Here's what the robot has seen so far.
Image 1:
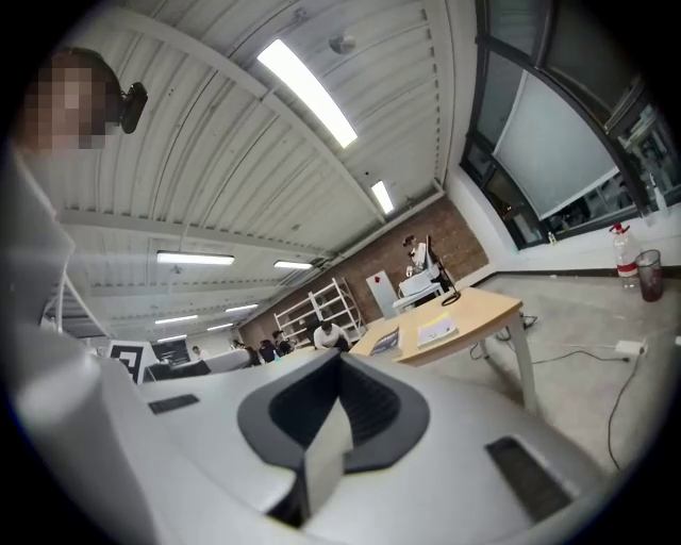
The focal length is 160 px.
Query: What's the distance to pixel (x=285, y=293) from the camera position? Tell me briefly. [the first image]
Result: About 555 centimetres.
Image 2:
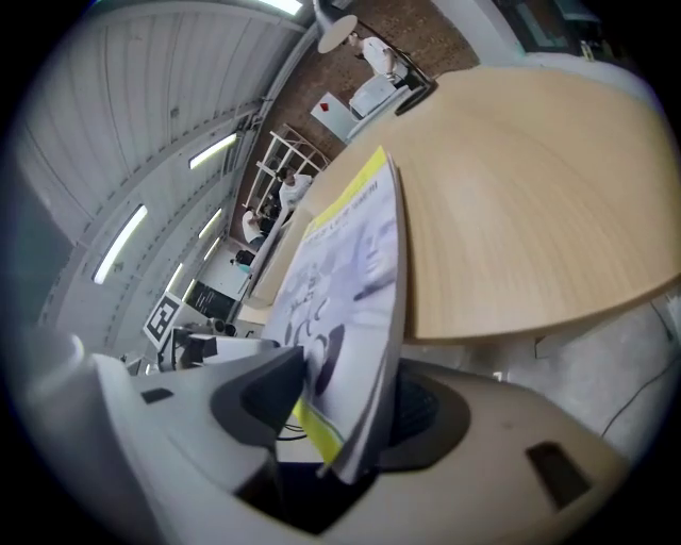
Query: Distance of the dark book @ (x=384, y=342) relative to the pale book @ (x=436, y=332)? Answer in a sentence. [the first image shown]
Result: I'd say 27 centimetres.
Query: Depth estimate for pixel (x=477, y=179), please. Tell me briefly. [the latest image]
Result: Looks like 8 centimetres.
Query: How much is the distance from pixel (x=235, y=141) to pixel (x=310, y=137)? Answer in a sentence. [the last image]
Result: That's roughly 173 centimetres.
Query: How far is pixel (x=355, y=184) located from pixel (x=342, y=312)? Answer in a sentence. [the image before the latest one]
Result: I'd say 338 centimetres.
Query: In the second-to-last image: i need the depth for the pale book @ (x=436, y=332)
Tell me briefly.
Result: 63 centimetres, roughly.
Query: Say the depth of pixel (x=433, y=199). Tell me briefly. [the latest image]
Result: About 11 centimetres.
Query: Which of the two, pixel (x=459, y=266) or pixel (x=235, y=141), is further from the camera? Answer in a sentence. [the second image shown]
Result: Pixel (x=235, y=141) is farther.
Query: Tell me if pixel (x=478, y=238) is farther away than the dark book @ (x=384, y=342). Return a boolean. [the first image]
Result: true
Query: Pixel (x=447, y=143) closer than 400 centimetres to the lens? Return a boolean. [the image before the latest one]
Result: true
